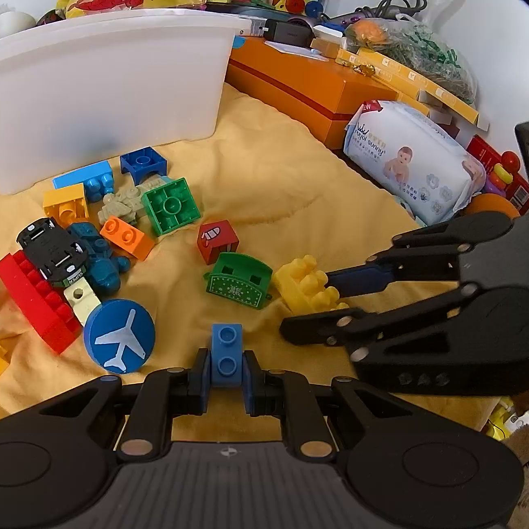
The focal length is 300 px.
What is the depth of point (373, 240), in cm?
22.7
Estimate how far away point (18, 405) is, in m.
0.123
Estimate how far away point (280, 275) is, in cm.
18.2
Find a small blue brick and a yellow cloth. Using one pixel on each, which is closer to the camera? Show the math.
Small blue brick: at (226, 352), depth ≈ 14.3 cm
Yellow cloth: at (287, 183), depth ≈ 25.1 cm
Compare the depths: 14.3 < 25.1
Closer to the camera: small blue brick
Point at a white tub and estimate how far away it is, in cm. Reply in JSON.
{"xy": [95, 106], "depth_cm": 20.0}
